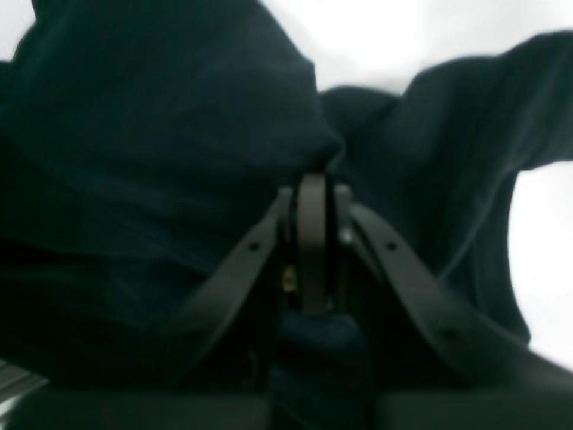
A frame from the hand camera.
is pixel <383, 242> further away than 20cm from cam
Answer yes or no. no
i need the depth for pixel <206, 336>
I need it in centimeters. 5.9
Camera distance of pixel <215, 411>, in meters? 0.041
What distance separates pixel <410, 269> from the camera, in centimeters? 7.2
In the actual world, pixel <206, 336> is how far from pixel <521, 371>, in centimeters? 5.2
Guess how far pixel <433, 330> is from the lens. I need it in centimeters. 5.6
